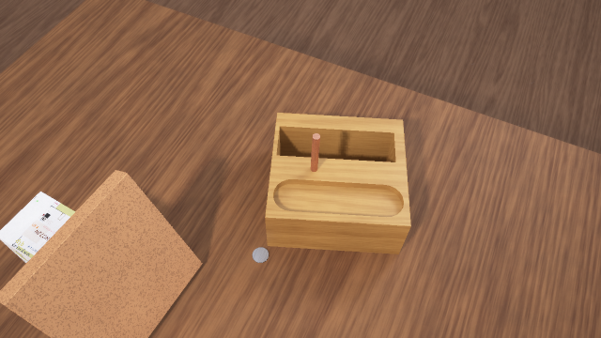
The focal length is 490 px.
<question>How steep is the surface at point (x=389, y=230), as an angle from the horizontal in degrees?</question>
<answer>90</answer>
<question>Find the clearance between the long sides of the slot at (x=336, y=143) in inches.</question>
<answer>2</answer>
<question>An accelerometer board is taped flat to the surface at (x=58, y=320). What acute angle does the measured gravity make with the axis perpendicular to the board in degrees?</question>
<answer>66</answer>
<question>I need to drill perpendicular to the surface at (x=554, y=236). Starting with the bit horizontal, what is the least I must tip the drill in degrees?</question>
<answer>90</answer>
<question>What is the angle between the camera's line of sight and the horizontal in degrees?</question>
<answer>56</answer>
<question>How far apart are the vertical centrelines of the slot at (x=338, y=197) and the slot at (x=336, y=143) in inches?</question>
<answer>3</answer>
